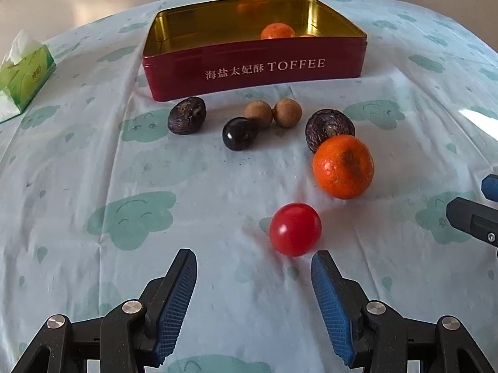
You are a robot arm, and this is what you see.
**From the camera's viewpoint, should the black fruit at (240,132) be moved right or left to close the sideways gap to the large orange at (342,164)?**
right

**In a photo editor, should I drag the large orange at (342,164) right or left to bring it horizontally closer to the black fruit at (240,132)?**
left

